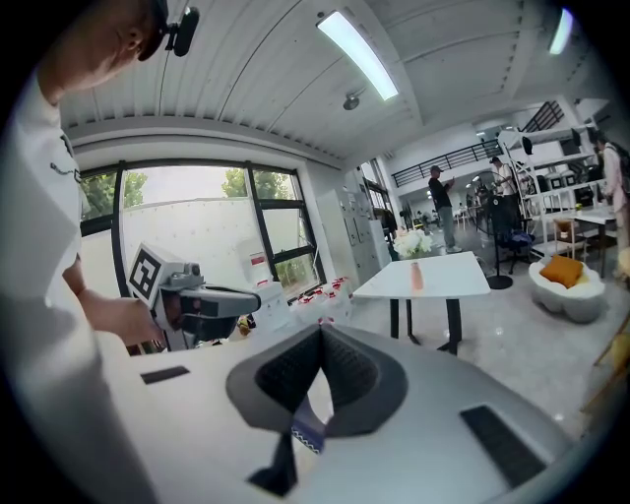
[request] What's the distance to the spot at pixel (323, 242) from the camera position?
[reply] 247.2 centimetres
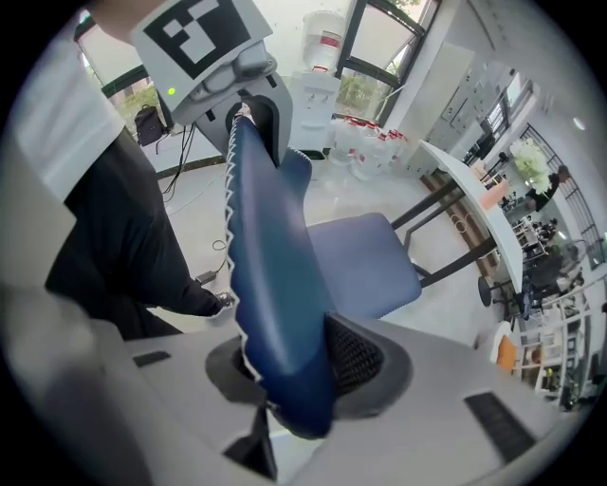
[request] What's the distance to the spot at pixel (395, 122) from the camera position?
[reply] 141.9 centimetres
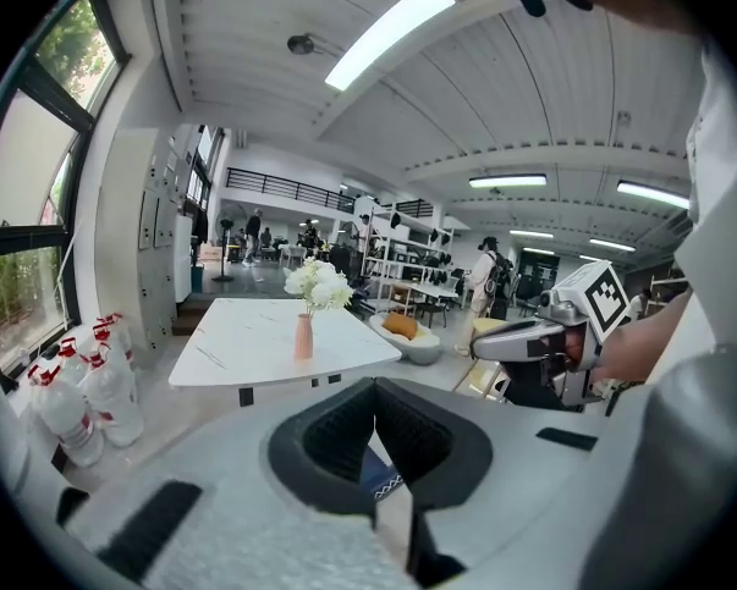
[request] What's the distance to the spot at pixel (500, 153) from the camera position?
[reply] 179.3 centimetres
